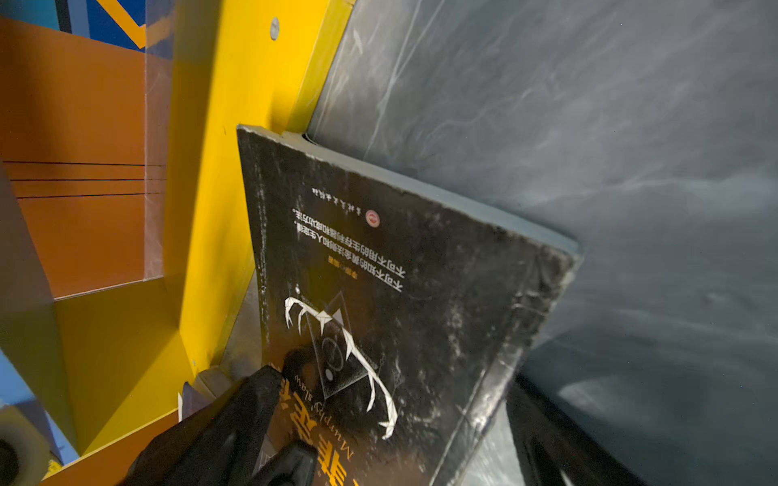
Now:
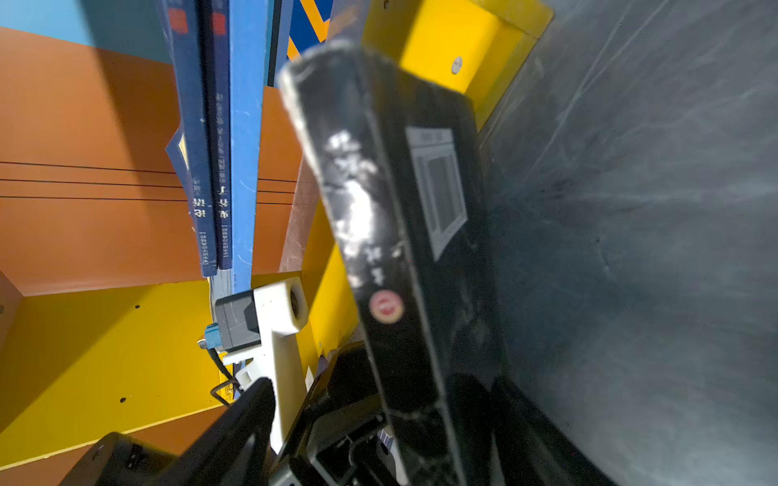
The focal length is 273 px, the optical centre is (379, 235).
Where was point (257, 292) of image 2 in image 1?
moved
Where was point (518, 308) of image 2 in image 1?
hidden
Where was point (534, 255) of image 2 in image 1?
hidden
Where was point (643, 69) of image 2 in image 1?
[444, 55]
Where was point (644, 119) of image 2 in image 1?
[449, 114]
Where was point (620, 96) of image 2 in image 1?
[428, 85]
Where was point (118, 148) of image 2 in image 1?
out of view
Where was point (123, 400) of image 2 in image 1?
out of view
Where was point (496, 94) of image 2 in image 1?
[320, 71]
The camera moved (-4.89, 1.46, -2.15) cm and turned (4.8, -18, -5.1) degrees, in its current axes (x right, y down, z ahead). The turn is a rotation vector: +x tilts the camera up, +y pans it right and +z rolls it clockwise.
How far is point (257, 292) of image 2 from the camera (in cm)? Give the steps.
Same point in image 1: it moved, so can't triangulate
Depth by eye ≈ 16.1 cm
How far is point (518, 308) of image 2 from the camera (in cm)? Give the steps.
Same point in image 1: hidden, so can't triangulate
Depth by eye ≈ 15.9 cm
